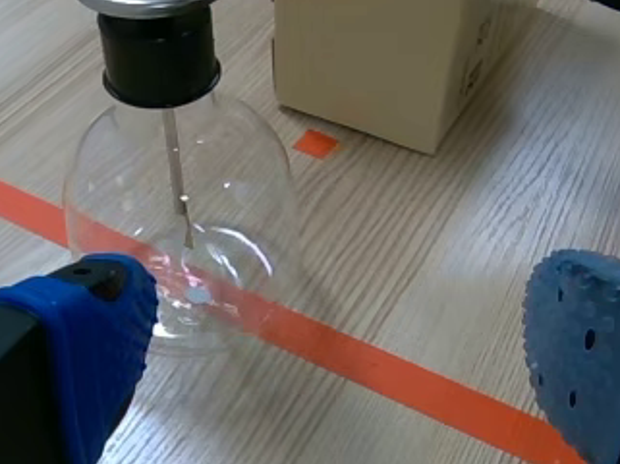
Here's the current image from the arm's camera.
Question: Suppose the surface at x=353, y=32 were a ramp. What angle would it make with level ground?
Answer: 89°

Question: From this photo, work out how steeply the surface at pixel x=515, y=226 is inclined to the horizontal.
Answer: 0°

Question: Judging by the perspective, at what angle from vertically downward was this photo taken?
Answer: 44°

